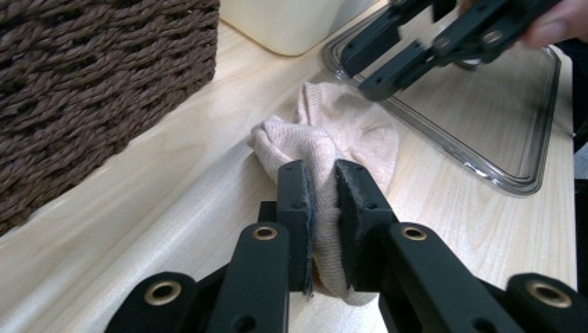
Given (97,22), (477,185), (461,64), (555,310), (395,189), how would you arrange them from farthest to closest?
(461,64), (477,185), (395,189), (97,22), (555,310)

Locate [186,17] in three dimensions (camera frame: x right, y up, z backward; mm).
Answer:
(-55, 76, -152)

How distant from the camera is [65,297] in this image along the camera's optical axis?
0.398 ft

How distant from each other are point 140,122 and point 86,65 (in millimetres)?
45

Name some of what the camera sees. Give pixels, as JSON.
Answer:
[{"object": "clear tray", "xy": [486, 149]}]

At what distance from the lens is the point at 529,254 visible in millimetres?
193

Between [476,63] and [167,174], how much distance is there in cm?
32.1

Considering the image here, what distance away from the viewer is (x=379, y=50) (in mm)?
180

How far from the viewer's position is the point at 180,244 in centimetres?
14.4

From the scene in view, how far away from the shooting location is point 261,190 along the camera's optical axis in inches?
6.75

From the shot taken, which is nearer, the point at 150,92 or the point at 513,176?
the point at 150,92

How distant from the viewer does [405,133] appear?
0.752 feet

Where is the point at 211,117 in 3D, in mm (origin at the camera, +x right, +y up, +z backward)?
(-53, 32, -192)

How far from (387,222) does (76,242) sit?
134 millimetres

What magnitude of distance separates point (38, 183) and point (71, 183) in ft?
0.05

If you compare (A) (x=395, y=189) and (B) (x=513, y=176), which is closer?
(A) (x=395, y=189)

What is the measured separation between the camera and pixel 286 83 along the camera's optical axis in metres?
0.23

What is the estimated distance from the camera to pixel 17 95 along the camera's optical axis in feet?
0.33
